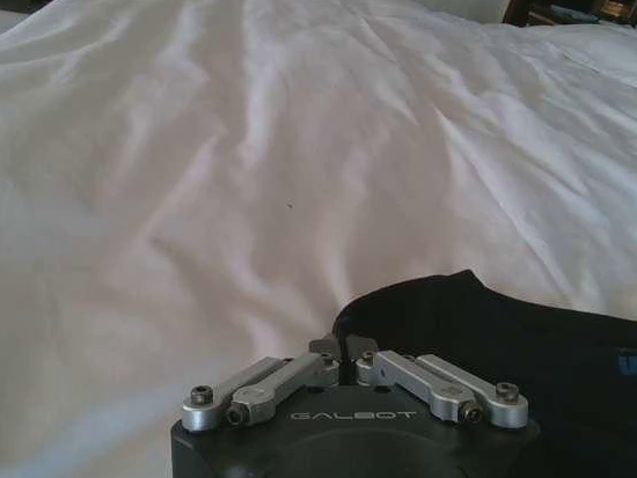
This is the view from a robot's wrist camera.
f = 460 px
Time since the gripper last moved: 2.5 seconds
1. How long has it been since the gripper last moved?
It has been 2.5 seconds since the gripper last moved.
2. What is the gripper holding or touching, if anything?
It seems to be touching the black cloth.
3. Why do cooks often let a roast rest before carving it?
Resting lets the juices settle back into the meat, so less runs out when it is cut.
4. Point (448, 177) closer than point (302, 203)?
no
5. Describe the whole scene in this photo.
A robot gripper reaches in from the bottom edge over a rumpled white sheet, which looks like bedding. A piece of black cloth lies at the lower right, next to the gripper. Part of a dark wooden piece of furniture shows in the top right corner.
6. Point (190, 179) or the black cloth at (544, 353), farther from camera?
point (190, 179)
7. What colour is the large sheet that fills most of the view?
The sheet is white.
